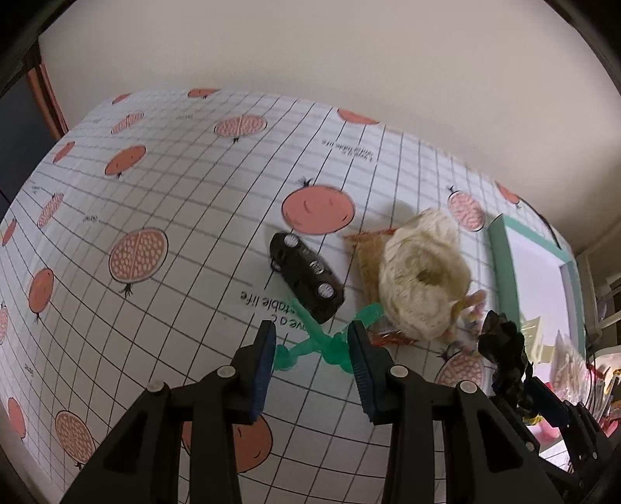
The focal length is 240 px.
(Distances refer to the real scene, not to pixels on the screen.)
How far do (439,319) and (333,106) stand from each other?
0.38 m

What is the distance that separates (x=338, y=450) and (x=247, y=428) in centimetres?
6.9

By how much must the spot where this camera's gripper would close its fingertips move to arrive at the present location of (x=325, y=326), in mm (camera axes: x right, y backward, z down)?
(13, -47, 12)

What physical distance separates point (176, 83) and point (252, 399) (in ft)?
1.94

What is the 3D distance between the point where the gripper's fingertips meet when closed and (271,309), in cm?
5.7

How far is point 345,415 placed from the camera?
14.9 cm

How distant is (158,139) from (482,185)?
1.631ft

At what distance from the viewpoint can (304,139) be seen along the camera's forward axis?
273mm

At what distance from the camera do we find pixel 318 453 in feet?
0.44

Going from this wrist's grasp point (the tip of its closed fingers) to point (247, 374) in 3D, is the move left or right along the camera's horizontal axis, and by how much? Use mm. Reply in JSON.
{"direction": "left", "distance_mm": 22}

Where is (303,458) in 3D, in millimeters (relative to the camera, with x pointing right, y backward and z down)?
(-4, -132, 140)

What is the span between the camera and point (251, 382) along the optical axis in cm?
7.3

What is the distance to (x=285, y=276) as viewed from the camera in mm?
185

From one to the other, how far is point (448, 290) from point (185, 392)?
6.87 inches

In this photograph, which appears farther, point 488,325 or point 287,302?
point 287,302

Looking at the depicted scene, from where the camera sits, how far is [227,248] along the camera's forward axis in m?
0.20

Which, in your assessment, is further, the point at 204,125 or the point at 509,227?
the point at 204,125

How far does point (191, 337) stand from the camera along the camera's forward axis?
0.16 m

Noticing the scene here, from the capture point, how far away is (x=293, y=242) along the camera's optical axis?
0.17 m

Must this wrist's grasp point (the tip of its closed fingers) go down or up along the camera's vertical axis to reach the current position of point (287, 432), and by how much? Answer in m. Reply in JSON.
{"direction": "down", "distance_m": 0.085}

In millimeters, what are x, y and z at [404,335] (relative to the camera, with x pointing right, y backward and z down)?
(71, -163, 52)

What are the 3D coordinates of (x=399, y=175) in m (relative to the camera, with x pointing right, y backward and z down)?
(0.112, -0.263, -0.111)

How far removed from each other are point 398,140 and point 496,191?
0.624 feet

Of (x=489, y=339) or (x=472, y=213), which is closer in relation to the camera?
(x=489, y=339)

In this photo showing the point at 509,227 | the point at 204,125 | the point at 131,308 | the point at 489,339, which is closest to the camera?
the point at 489,339

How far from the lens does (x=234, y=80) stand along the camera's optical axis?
1.116 ft

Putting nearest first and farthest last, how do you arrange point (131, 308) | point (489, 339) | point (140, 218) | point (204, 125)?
point (489, 339) → point (131, 308) → point (140, 218) → point (204, 125)
